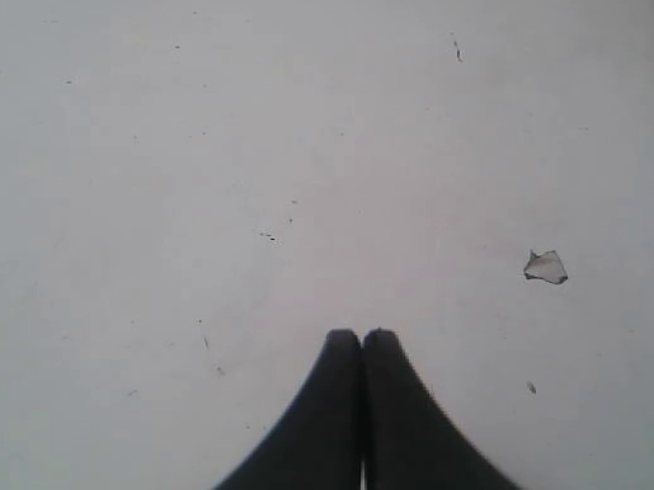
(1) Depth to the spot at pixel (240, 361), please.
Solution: ~27.6 centimetres
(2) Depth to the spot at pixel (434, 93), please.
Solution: ~42.2 centimetres
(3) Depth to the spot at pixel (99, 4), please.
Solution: ~52.3 centimetres
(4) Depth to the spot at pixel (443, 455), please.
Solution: ~7.7 centimetres
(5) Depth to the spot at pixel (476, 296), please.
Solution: ~29.7 centimetres
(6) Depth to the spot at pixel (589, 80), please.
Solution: ~42.9 centimetres
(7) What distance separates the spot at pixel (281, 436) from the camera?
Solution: ~8.3 centimetres
